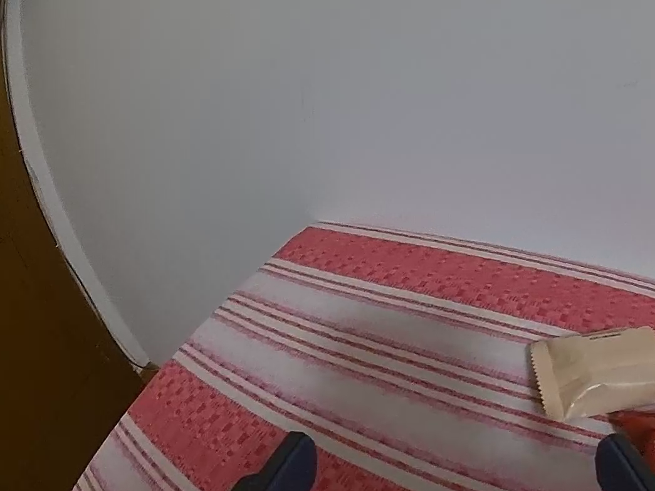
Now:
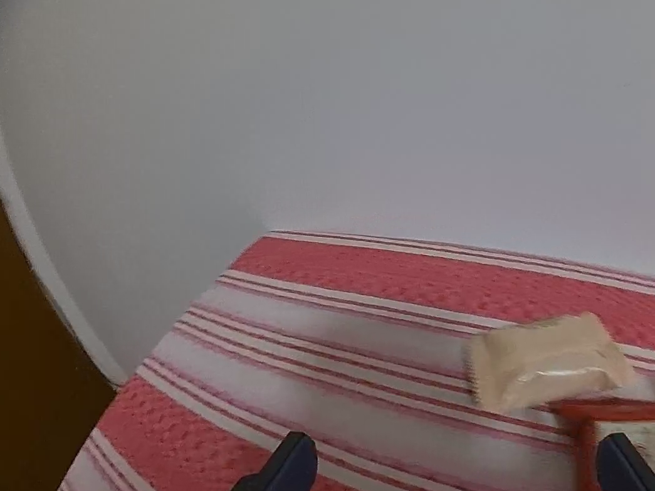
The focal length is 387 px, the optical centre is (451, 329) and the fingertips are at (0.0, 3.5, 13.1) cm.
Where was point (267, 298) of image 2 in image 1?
[316, 290]
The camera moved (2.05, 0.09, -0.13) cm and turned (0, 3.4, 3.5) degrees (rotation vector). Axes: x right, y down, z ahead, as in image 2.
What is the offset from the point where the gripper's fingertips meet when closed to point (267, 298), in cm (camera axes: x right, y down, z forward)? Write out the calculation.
Match in image 1: (316, 290)
Lens distortion: too large to triangulate
Depth ≈ 25.3 cm
Right of the camera ≈ -13.1 cm
Down from the camera ≈ -2.2 cm
From the fingertips = (right, down, depth) − fingertips = (-13.1, -2.2, 25.3) − (0.0, 3.5, 13.1) = (-13.1, -5.7, 12.2) cm
Between the fingers? no
